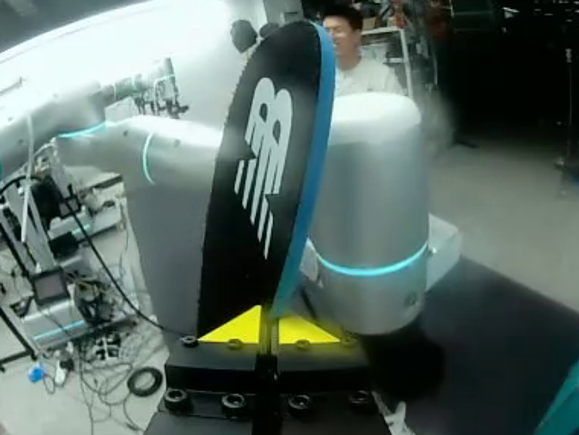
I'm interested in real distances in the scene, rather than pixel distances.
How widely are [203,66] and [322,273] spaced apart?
4.715 meters

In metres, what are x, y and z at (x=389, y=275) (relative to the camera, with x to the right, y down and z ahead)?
(0.075, 0.044, 0.233)

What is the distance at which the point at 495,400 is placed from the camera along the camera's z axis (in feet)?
1.273

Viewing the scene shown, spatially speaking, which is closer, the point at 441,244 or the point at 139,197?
the point at 441,244

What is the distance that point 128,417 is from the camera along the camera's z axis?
117.9 cm

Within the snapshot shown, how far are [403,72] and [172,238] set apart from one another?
3.100 metres

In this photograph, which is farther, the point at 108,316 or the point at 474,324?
the point at 108,316

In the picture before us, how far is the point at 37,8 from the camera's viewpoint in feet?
8.709

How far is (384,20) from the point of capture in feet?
9.698

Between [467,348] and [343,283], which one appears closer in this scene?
[343,283]

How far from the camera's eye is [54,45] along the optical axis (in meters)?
3.057

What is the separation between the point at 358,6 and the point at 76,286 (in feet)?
13.014

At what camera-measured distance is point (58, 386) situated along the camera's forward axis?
1302mm

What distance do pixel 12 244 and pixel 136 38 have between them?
3.400 metres

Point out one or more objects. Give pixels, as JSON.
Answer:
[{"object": "insole", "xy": [271, 179]}]

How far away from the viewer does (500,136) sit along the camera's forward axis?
3402mm

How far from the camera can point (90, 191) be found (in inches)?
146.03

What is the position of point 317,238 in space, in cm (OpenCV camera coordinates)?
(2.1, 1.6, 24.7)
